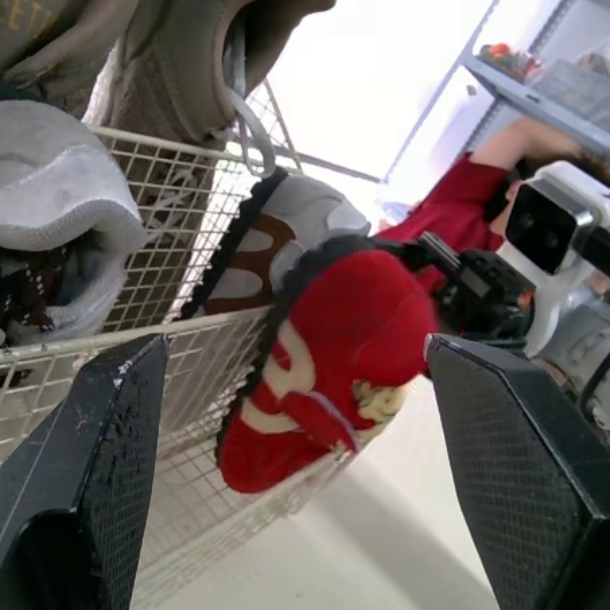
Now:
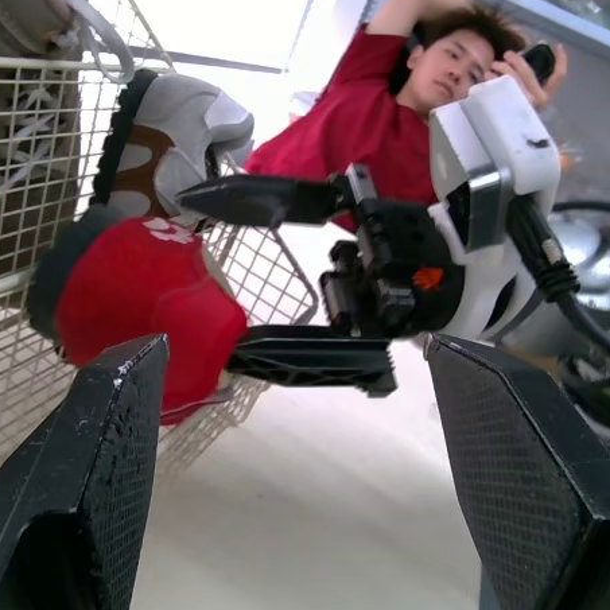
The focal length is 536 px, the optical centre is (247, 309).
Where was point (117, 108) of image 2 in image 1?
[248, 196]
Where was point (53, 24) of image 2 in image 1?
[216, 121]
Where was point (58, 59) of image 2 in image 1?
[211, 149]
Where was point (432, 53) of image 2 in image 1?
hidden
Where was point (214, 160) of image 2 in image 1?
[328, 258]
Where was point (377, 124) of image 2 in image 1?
[467, 246]
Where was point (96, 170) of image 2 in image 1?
[216, 246]
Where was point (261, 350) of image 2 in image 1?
moved
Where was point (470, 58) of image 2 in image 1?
hidden
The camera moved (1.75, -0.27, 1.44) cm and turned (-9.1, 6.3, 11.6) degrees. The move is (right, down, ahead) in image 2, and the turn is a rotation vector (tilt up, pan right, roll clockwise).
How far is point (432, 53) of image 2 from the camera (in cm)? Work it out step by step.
Match in image 1: hidden, so can't triangulate
Estimated depth ~ 120.3 cm
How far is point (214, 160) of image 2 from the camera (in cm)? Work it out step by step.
Match in image 1: (328, 258)
Lens distortion: small
With the camera's turn undone = (328, 258) rotated by (9.1, -6.3, -11.6) degrees = (249, 162)
Parallax in x = 249 - 214 = 35 px
Pixels from centre = 249 - 247 = 2 px
Depth = (focal length * move right - pixels from centre * move ahead) / parallax = (536 * 1.75 - 2 * 1.44) / 35 = (938 - 2.88) / 35 = 935.12 / 35 = 26.7 cm
